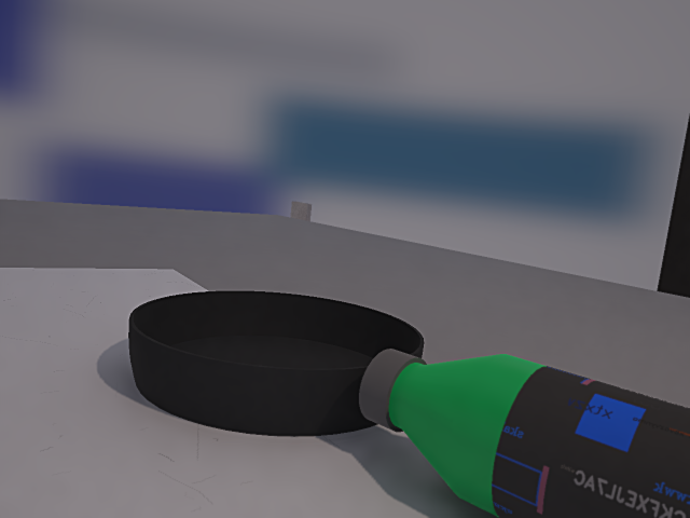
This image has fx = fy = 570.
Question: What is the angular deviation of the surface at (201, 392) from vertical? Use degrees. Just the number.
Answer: 7

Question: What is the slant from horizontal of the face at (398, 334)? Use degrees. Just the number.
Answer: 87

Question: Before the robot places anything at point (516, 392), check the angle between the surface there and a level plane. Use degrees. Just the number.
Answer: 37

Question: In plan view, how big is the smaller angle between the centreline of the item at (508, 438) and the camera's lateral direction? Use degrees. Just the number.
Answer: 41

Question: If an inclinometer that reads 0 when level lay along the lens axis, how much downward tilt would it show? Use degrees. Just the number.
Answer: 7

